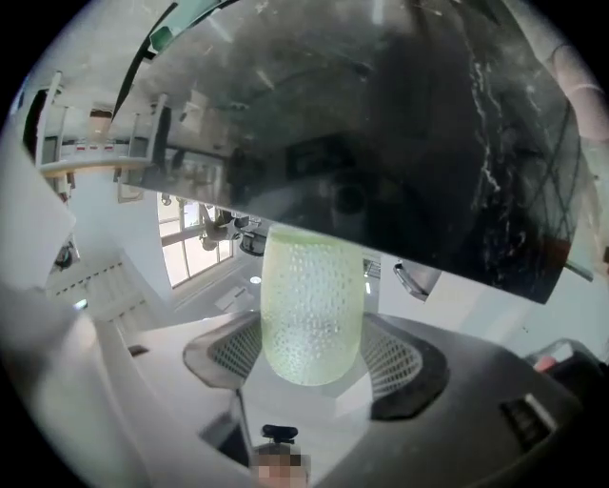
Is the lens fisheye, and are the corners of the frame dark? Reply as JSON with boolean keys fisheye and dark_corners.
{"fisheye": true, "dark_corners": true}

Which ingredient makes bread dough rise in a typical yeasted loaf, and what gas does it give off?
Yeast, carbon dioxide

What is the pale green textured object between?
It is between the two gripper fingers.

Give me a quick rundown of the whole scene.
A fisheye view shows a pale green, bumpy translucent cup between two dark gripper fingers, against a large glossy black surface with white veining. Behind it is a bright white room with windows, and a person's head with a pixelated face is at the bottom edge.

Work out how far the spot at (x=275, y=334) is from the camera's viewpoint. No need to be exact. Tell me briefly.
9 cm.

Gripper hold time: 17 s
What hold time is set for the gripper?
17 s

